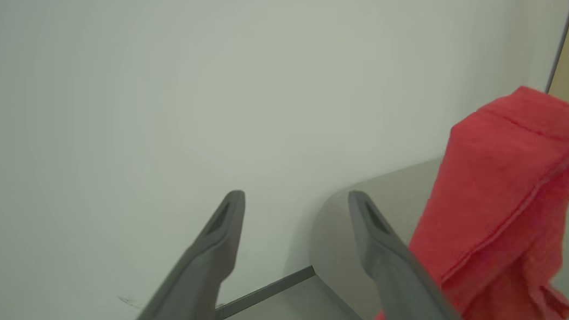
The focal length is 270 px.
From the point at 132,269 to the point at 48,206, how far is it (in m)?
0.19

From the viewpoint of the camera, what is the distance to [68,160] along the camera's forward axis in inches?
16.56

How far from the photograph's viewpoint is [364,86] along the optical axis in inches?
27.18

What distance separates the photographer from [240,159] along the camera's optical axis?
57.7 centimetres

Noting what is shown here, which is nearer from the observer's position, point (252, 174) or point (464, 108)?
point (252, 174)

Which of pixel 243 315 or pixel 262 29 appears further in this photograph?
pixel 243 315

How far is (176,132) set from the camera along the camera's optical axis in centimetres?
49.2

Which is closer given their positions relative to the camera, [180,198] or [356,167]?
[180,198]

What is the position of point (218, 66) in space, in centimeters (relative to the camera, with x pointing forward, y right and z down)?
(49.1, -11.8, -17.1)

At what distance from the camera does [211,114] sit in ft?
1.69

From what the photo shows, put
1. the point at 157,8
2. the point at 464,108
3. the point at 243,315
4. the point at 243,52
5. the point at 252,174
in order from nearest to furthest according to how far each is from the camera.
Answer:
the point at 157,8 → the point at 243,52 → the point at 252,174 → the point at 243,315 → the point at 464,108

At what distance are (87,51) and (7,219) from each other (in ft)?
0.92

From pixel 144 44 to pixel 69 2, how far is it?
100mm

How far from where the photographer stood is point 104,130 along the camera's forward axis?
0.43 m

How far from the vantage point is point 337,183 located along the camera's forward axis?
76.4 cm

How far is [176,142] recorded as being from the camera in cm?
49.8

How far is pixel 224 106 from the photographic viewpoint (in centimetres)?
52.3

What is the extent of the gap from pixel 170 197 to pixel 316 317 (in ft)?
1.63

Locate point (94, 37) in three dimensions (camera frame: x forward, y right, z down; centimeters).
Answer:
(38.6, -27.1, -17.5)

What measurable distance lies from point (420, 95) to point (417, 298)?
894mm

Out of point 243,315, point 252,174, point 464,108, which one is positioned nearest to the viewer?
point 252,174

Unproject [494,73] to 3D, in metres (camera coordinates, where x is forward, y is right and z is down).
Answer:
(1.042, 0.882, -0.364)

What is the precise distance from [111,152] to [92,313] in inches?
12.78
